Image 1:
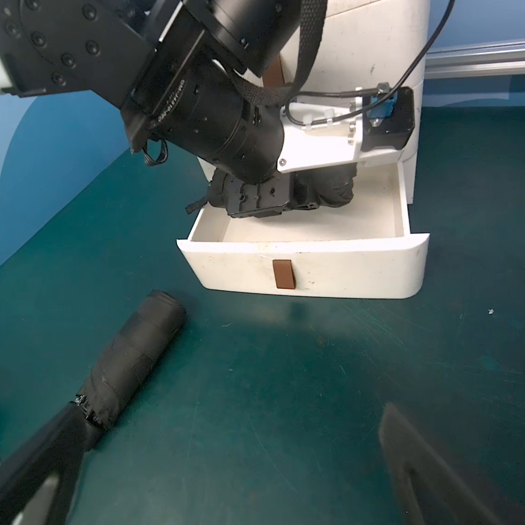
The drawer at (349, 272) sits 26.7 cm from the gripper's fingertips.
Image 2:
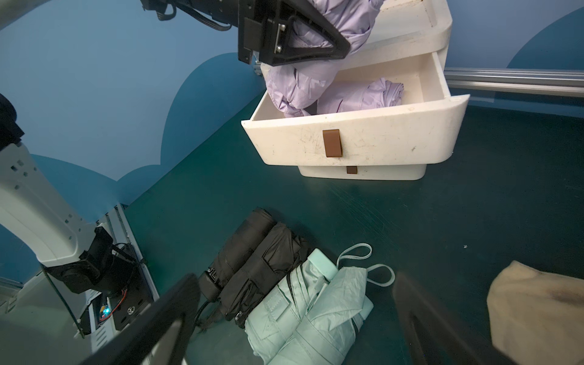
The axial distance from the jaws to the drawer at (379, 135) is 17.2 cm.
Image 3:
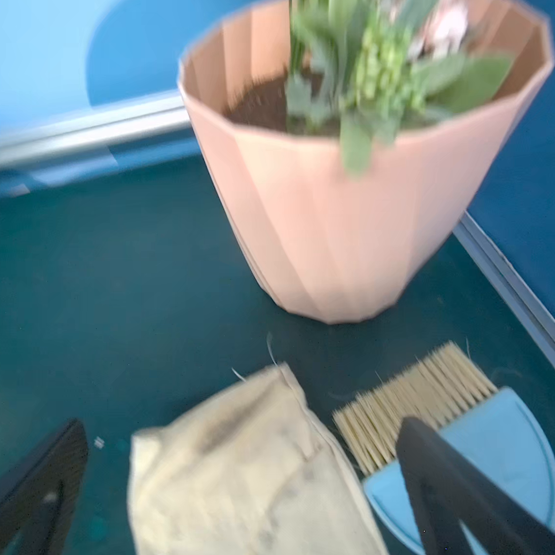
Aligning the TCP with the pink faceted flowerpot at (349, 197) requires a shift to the right.
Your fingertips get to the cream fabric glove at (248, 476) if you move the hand 0.8 cm right, 13.3 cm down and 7.4 cm forward.
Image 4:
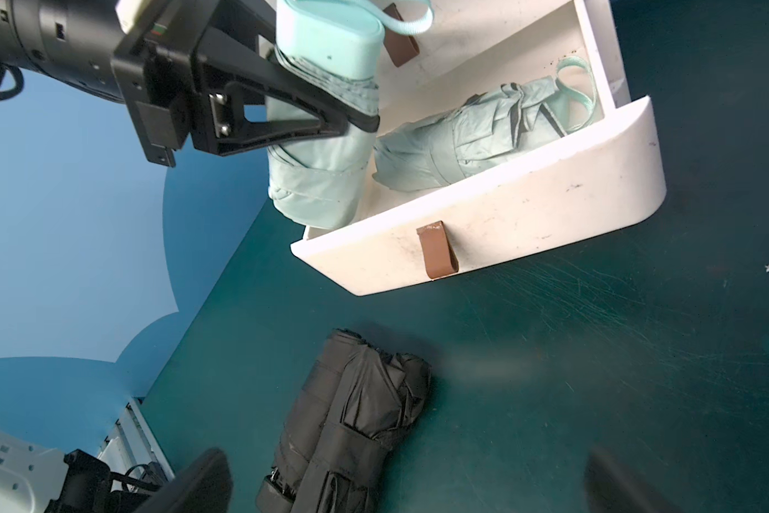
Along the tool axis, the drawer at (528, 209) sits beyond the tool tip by 17.6 cm.
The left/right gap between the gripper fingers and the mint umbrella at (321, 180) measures 5.9 cm left.
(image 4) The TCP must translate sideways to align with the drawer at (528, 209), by 8.5 cm right.
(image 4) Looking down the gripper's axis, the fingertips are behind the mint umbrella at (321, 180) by 20.8 cm.
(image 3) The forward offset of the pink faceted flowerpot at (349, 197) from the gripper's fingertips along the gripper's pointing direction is 9.4 cm.
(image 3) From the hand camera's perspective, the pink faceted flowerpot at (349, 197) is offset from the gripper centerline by 4.1 cm up.
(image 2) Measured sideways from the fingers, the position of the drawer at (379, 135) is 10.1 cm right.
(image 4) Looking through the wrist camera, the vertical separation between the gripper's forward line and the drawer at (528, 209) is 0.8 cm up.
